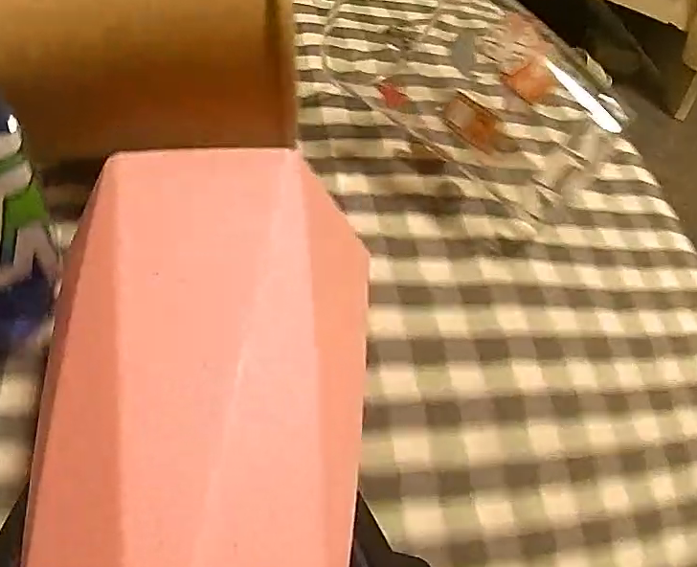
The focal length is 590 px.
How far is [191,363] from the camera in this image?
8.3cm

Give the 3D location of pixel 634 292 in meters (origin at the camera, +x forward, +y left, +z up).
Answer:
(0.199, -0.106, -0.001)

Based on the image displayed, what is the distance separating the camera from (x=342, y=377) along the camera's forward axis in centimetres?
9.6

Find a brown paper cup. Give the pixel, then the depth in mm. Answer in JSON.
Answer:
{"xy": [137, 40], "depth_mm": 138}

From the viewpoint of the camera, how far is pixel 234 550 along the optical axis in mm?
72

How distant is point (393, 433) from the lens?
14.9 cm

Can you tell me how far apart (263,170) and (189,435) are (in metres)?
0.049

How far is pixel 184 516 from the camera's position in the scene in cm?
7.2

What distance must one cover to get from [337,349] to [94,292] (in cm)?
4.1

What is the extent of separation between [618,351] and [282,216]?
0.135 m

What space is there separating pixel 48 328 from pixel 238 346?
0.090m

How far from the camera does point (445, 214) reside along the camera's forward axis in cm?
20.1

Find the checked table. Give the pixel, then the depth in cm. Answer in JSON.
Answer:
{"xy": [529, 423], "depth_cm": 15.9}

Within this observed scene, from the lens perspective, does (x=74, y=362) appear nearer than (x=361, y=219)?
Yes

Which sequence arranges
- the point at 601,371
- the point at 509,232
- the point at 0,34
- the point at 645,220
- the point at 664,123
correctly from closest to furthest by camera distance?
1. the point at 0,34
2. the point at 601,371
3. the point at 509,232
4. the point at 645,220
5. the point at 664,123

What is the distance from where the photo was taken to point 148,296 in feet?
0.284

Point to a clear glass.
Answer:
(472, 79)

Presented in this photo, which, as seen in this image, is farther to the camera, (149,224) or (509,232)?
(509,232)

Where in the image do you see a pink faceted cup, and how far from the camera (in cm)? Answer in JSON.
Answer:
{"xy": [194, 433], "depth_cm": 7.8}

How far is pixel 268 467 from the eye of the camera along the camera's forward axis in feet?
0.260

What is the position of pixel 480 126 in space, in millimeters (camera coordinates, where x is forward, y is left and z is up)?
(183, -44, 50)
